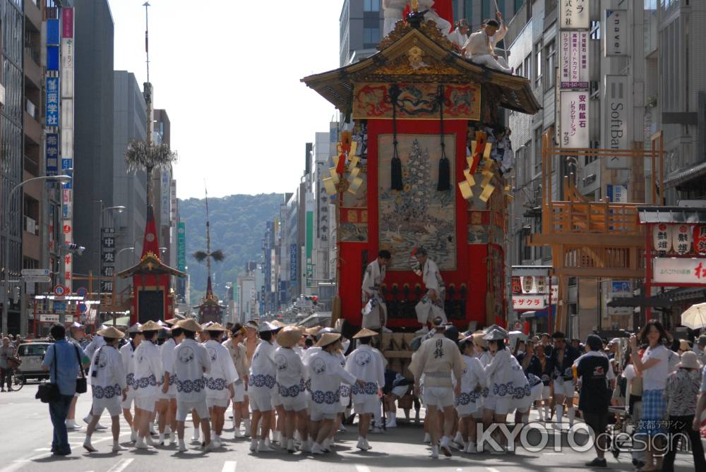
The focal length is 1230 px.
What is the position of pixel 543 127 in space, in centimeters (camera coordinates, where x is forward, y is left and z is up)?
(5519, -859, 489)

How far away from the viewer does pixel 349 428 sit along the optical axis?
913 inches

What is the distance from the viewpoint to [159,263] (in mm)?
62656

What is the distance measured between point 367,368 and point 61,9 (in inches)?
2557

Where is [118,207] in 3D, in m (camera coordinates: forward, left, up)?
(73.06, 13.93, 1.68)

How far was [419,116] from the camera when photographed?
24.8 metres

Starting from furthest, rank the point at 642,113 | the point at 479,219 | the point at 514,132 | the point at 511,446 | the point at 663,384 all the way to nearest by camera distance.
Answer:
the point at 514,132
the point at 642,113
the point at 479,219
the point at 511,446
the point at 663,384

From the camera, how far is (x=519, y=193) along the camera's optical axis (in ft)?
207

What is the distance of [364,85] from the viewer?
2497 centimetres

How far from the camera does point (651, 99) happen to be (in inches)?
1538

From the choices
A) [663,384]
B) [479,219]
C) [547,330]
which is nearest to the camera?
[663,384]

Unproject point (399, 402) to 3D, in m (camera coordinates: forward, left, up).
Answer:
(23.86, -0.91, -3.24)

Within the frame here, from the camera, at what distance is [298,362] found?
1806 cm

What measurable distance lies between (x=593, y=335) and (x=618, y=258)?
59.3 feet

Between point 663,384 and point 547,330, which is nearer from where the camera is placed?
point 663,384

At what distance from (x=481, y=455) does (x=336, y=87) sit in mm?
9804

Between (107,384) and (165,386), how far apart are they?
1.11 meters

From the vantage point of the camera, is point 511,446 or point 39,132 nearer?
point 511,446

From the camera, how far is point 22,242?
6869 cm

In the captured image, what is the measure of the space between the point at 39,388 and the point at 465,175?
10.0 m

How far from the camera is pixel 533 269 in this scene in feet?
151

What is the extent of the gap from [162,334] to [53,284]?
198ft

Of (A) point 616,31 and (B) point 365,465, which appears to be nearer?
(B) point 365,465
